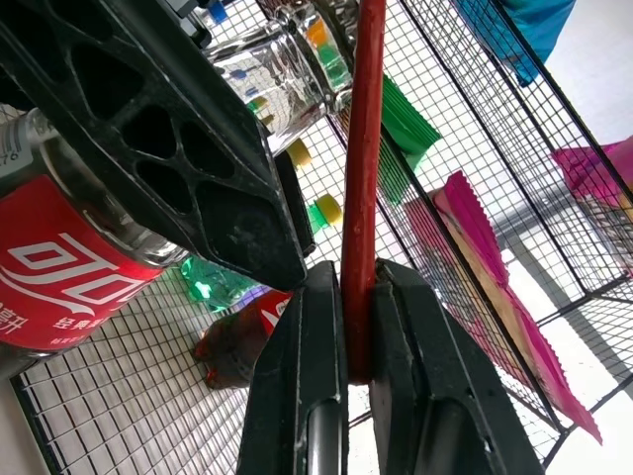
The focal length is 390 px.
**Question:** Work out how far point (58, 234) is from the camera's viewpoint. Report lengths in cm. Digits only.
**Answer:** 10.1

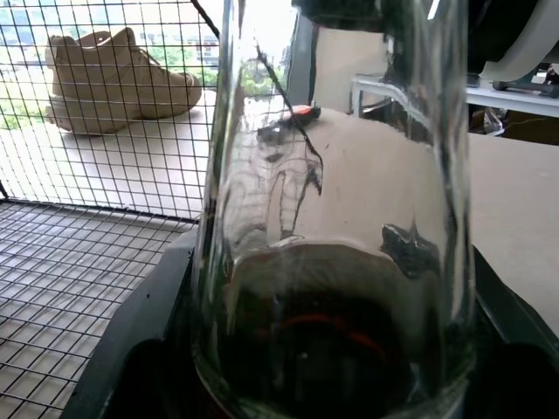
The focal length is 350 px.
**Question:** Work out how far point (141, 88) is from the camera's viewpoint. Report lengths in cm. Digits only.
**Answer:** 52.0

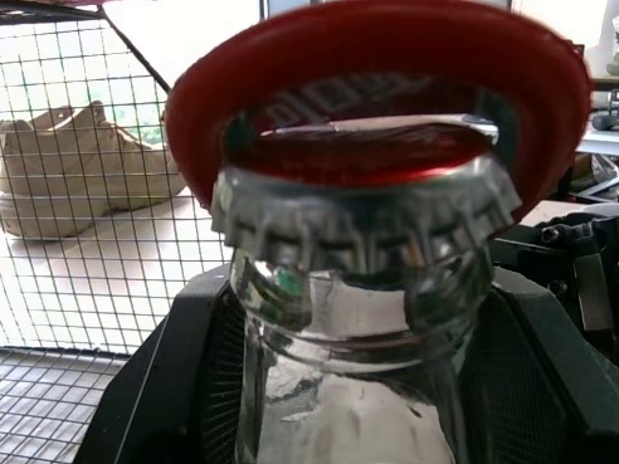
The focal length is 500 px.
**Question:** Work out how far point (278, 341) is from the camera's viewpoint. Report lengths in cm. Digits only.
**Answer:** 7.0

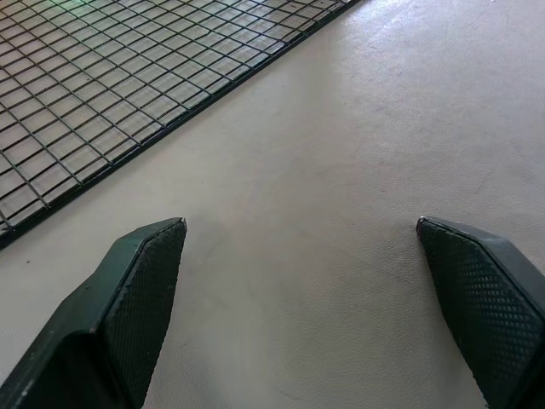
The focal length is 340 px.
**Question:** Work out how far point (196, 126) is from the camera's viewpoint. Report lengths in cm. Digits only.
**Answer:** 13.8

